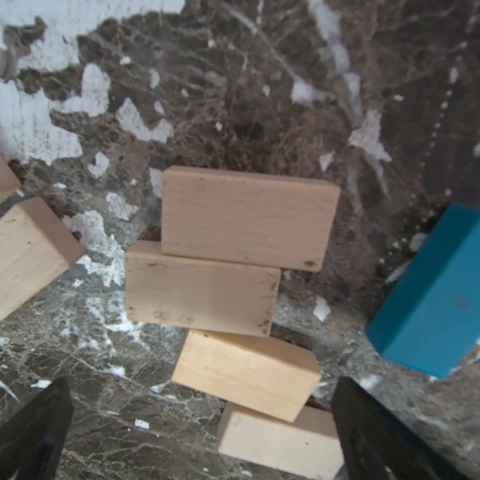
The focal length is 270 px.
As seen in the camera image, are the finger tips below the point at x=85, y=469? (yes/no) No.
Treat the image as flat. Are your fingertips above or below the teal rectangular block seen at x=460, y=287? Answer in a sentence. In the image, the fingertips are below the teal rectangular block seen at x=460, y=287.
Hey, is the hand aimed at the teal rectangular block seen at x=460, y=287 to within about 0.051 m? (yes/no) No
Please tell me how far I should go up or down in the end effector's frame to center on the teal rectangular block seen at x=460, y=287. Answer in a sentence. In the gripper frame, the vertical correction needed to align with the teal rectangular block seen at x=460, y=287 is 3.1 cm up.
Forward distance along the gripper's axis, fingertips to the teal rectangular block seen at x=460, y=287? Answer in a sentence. Depth-wise, along the approach, the teal rectangular block seen at x=460, y=287 lies in front of the fingers by 1.7 cm.
